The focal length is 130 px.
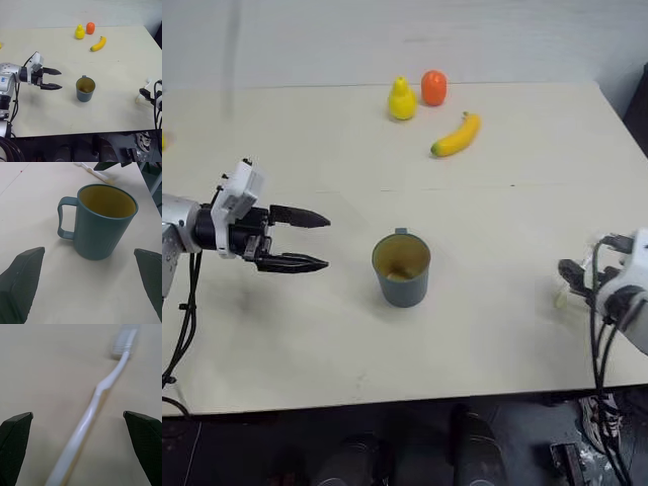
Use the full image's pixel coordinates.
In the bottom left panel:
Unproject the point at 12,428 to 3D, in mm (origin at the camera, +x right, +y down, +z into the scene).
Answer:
(-35, 12, 65)

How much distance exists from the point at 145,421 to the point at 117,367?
6.8 centimetres

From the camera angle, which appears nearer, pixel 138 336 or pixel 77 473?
pixel 77 473

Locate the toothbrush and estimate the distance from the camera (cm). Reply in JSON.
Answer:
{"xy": [91, 412], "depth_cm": 10.6}

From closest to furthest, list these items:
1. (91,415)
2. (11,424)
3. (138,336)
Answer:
1. (11,424)
2. (91,415)
3. (138,336)

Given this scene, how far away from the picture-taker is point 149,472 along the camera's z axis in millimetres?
72

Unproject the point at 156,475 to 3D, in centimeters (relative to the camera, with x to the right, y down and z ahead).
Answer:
(3.6, 3.4, 6.6)

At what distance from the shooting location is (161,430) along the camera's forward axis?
0.225 feet

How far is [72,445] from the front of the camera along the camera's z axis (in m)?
0.094

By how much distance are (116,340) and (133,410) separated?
3.28 inches

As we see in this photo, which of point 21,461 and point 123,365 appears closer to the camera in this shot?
point 21,461

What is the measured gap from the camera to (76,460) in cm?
9.1

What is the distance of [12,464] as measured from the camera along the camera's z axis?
6.5 cm

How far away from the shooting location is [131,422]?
0.093m

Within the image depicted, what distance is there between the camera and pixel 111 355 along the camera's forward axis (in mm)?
139

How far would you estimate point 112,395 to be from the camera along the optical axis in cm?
11.7

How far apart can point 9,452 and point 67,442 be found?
4.2 centimetres

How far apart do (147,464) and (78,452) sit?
0.139 feet
